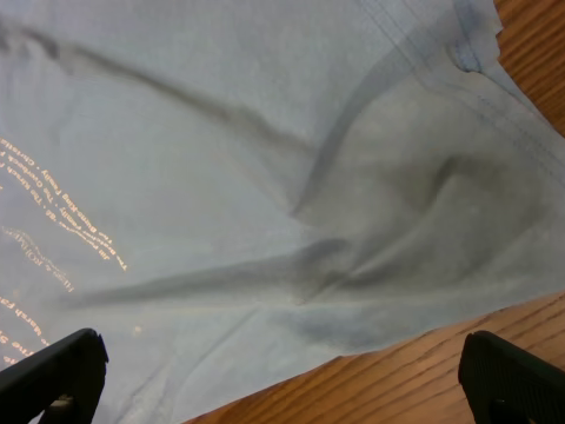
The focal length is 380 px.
The spot at (191,79) appears at a camera distance of 23 centimetres.
The distance from the camera to the spot at (171,80) comes out to 23 centimetres.
The segment joining the spot at (191,79) and the spot at (499,75) has a length of 17 centimetres.
The front-to-back separation from the spot at (499,75) back to the spot at (211,75) is 4 centimetres.
